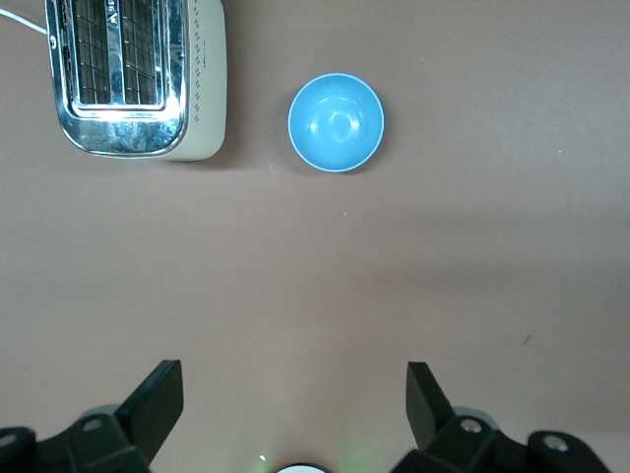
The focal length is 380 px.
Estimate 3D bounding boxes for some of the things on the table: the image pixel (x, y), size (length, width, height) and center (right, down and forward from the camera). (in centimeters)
blue bowl: [336, 121]; [13.4, 13.2, 4.6]; [3.1, -16.4, 56.7] cm

